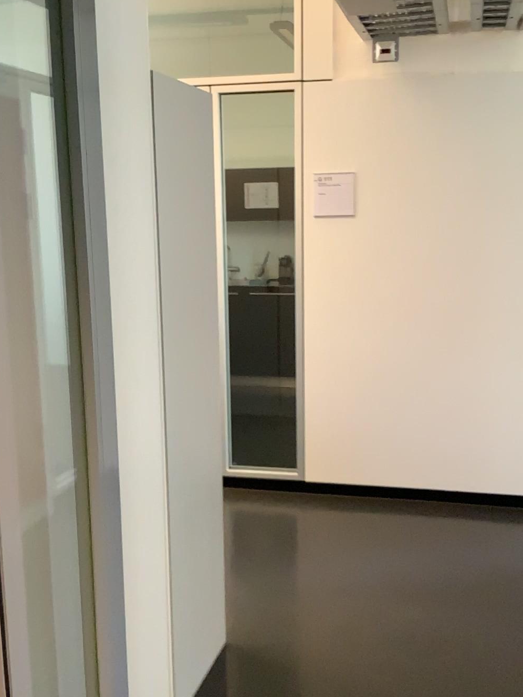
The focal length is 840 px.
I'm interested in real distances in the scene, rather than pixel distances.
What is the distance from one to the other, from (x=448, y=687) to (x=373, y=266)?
2217 mm

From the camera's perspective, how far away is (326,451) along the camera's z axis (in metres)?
4.52

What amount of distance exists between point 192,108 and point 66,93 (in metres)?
0.88

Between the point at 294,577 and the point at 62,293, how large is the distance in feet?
6.98

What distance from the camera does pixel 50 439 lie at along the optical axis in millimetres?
1759

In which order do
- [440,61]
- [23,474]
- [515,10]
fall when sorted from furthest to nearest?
[440,61]
[515,10]
[23,474]

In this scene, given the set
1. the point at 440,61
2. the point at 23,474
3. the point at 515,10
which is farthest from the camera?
the point at 440,61

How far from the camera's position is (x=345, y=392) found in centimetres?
444

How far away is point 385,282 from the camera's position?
429 centimetres

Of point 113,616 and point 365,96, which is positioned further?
point 365,96

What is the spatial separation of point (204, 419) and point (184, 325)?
0.32 meters

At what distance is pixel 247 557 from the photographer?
12.2ft

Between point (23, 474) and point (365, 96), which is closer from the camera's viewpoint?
point (23, 474)

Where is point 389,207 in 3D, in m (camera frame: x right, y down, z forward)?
(0.64, -0.71, 4.23)

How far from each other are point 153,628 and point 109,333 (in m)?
0.98

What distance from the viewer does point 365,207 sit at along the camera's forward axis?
4253mm

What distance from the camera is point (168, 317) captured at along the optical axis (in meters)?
2.51

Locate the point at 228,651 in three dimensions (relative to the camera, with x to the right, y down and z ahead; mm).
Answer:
(-118, 1065, 2924)

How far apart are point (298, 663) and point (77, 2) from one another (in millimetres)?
2170

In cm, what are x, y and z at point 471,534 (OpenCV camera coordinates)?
(101, 89, 400)

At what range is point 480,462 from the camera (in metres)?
4.34

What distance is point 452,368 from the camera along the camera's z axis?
14.0 ft
